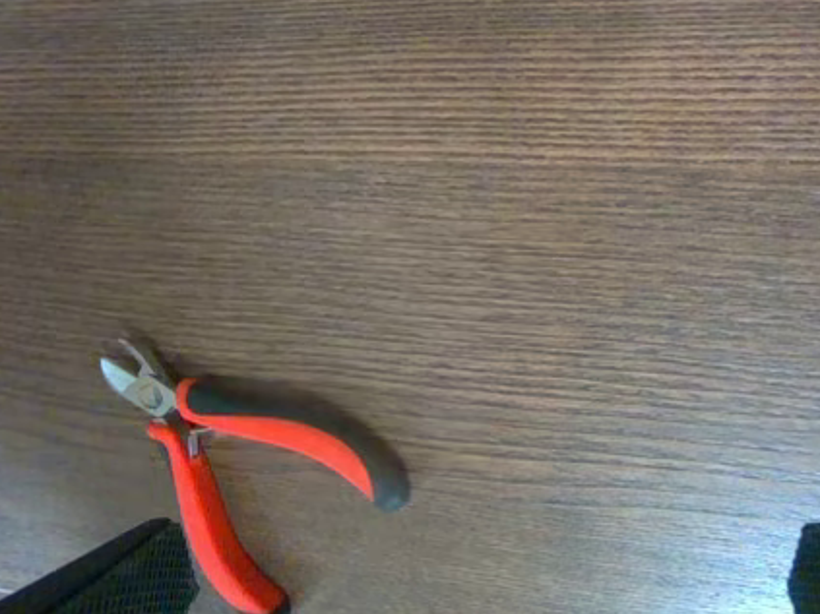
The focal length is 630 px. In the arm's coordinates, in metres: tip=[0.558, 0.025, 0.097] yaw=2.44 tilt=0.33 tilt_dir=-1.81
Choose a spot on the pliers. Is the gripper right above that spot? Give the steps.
Pliers: pixel (190, 407)
Spot straight below the gripper: (536, 390)
Offset right in the picture ≈ -0.111 m
Offset up in the picture ≈ -0.008 m
Picture right, in the arm's axes = (cos(yaw), sin(yaw)) = (cos(2.44), sin(2.44)) = (-0.764, 0.645)
Picture up, in the arm's axes = (-sin(yaw), cos(yaw)) = (-0.645, -0.764)
Move = offset right · picture right + offset up · picture up = -0.111 · (-0.764, 0.645) + (-0.008) · (-0.645, -0.764) = (0.090, -0.065) m
New position = tip + move = (0.558, 0.025) + (0.090, -0.065) = (0.648, -0.040) m
Length of the move = √(0.090² + (-0.065)²) = 0.111 m
Lined up (within 0.02 m)? 0.111 ≥ 0.02, so no
